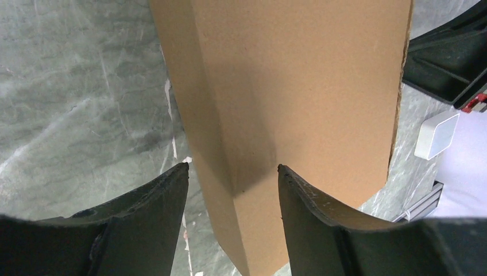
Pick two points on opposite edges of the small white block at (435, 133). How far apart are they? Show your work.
True size ≈ 9.6 cm
Edges: (428, 160), (442, 112)
Size in pixels = √((442 − 428)² + (160 − 112)²) = 50 px
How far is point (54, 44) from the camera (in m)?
0.128
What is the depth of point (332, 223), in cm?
6.4
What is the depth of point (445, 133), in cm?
45.2
